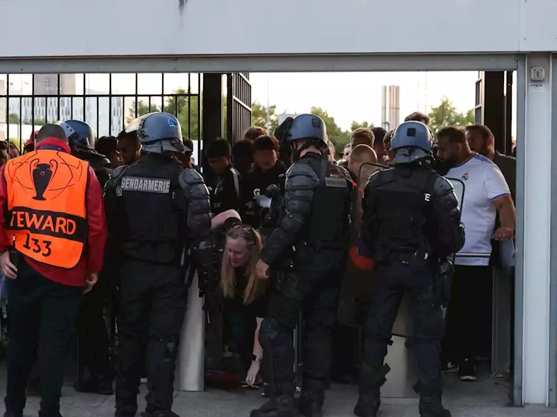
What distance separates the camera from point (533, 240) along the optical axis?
595 centimetres

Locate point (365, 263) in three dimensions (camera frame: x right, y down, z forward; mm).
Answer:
(591, 371, 6095)

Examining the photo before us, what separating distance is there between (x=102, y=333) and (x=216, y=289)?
88 centimetres

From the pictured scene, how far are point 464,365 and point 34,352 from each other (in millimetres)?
3274

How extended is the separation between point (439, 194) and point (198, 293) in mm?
1906

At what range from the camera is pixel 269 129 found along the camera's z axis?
180 ft

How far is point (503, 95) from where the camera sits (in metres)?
9.20

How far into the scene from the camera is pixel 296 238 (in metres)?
5.49

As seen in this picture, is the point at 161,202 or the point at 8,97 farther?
the point at 8,97

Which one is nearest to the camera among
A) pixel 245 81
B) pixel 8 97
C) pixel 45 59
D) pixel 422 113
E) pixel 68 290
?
pixel 68 290

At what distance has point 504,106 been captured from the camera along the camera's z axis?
915 centimetres

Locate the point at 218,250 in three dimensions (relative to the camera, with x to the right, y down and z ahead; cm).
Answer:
(-39, 27, 575)

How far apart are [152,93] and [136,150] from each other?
360 cm

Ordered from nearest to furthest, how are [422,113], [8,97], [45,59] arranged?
[45,59] → [422,113] → [8,97]

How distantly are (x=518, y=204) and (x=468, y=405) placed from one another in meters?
1.41

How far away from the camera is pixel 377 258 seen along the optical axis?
565 cm

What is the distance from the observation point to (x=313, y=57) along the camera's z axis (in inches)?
237

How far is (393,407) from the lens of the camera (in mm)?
6057

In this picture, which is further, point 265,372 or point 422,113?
point 422,113

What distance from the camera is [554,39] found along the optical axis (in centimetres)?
577

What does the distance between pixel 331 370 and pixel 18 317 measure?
2.61 meters

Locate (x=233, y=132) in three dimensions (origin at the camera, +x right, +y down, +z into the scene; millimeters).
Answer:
(-565, -958, 11154)

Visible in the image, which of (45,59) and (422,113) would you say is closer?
(45,59)
